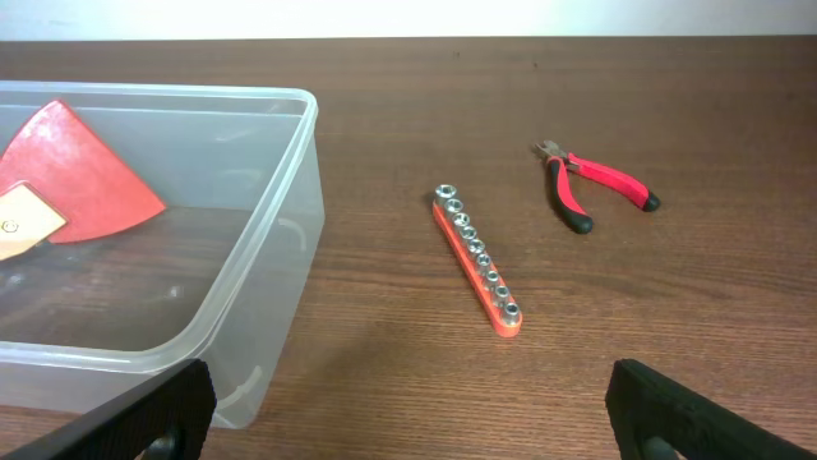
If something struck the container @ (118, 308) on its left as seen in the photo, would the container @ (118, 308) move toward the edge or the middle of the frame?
The middle.
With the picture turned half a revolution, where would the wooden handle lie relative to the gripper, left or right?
Right.
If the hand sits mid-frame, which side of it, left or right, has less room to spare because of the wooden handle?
Left.
